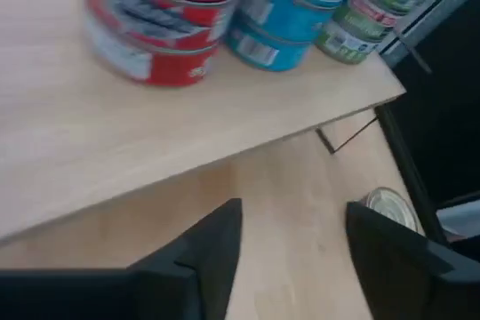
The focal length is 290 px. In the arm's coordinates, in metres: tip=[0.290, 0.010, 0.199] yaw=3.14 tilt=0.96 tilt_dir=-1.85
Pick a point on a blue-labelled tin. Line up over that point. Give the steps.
Blue-labelled tin: at (275, 54)
Where the gripper would land: (245, 251)
Error right in the picture ≈ 0.010 m
Error up in the picture ≈ 0.145 m
Picture right, in the arm's axes = (cos(yaw), sin(yaw)) = (cos(3.14), sin(3.14)) = (-1.000, 0.002)
Picture up, in the arm's axes = (-sin(yaw), cos(yaw)) = (-0.002, -1.000)
Move = error right · picture right + error up · picture up = 0.010 · (-1.000, 0.002) + 0.145 · (-0.002, -1.000) = (-0.010, -0.145) m
New position = tip + move = (0.290, 0.010) + (-0.010, -0.145) = (0.280, -0.135) m
Length of the move = √((-0.010)² + (-0.145)²) = 0.145 m
Lined up to begin with (within 0.02 m)? 0.145 ≥ 0.02, so no
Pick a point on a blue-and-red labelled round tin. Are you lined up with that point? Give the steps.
Blue-and-red labelled round tin: at (156, 66)
Where the gripper would land: (245, 251)
Error right in the picture ≈ -0.068 m
Error up in the picture ≈ 0.094 m
Picture right, in the arm's axes = (cos(yaw), sin(yaw)) = (cos(3.14), sin(3.14)) = (-1.000, 0.002)
Picture up, in the arm's axes = (-sin(yaw), cos(yaw)) = (-0.002, -1.000)
Move = error right · picture right + error up · picture up = -0.068 · (-1.000, 0.002) + 0.094 · (-0.002, -1.000) = (0.068, -0.094) m
New position = tip + move = (0.290, 0.010) + (0.068, -0.094) = (0.358, -0.084) m
Length of the move = √(0.068² + (-0.094)²) = 0.116 m
Lined up (within 0.02 m)? 0.116 ≥ 0.02, so no
